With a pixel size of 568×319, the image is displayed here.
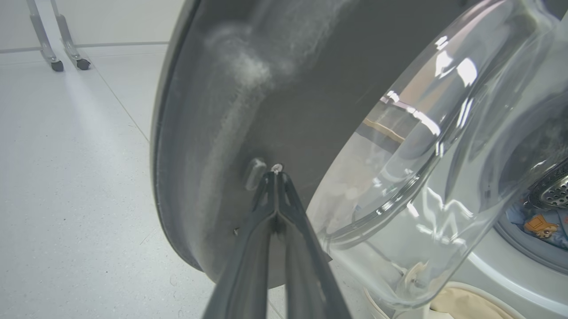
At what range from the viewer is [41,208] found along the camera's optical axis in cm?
54.5

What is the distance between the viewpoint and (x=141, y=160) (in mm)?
755

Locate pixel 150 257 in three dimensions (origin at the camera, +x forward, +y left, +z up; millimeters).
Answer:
(529, 329, -258)

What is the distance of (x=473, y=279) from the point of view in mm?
433

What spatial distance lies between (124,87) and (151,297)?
104.8cm

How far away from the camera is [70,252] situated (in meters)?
0.488

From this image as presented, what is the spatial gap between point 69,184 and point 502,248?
109.4 cm

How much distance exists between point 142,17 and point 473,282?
79.94 inches

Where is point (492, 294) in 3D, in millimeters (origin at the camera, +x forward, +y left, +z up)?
(410, -428, -285)

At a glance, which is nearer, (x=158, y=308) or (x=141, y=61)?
(x=158, y=308)

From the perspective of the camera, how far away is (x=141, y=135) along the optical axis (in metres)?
0.846

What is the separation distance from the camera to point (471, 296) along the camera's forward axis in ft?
1.333

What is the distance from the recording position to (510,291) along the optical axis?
1.275 feet

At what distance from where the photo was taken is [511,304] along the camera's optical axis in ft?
1.273

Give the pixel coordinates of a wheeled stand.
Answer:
[45,44]

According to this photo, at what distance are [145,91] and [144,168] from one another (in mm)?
568

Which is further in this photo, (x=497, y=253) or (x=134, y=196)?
(x=134, y=196)

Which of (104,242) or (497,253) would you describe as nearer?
(497,253)
